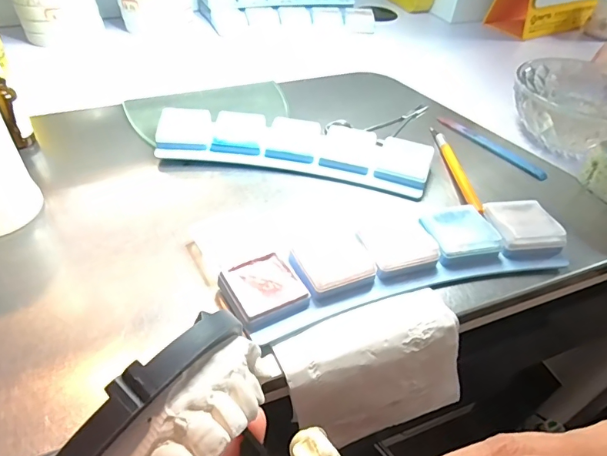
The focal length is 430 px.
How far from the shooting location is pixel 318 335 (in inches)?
9.58

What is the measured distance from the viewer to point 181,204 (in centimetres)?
31.4

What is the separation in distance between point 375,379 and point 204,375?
0.159m

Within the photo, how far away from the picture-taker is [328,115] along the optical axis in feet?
1.469

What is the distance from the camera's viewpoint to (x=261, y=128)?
376 millimetres

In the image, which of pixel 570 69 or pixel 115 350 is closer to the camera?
pixel 115 350

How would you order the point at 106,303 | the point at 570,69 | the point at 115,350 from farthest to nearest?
1. the point at 570,69
2. the point at 106,303
3. the point at 115,350

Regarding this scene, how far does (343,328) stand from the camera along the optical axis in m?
0.248

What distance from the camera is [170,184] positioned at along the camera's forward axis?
332mm

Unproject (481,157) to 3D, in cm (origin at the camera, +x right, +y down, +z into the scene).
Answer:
(15.8, -6.3, 39.2)

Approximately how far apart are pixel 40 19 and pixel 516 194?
545mm

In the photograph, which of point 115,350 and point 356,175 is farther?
point 356,175

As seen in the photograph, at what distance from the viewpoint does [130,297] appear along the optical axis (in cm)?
25.3

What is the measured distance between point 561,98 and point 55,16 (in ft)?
1.832

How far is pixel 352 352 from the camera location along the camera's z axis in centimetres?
23.8

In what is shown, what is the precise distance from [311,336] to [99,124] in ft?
0.976

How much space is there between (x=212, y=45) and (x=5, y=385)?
482 mm

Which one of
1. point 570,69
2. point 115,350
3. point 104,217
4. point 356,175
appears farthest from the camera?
point 570,69

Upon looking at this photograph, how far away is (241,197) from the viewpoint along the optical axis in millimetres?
327

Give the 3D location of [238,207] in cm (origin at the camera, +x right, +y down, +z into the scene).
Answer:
(-4.9, -1.5, 31.7)

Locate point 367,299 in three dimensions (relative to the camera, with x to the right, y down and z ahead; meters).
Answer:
(0.038, 0.043, 0.262)

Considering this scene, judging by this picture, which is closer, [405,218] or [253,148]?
[405,218]

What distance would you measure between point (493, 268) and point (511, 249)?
18 millimetres
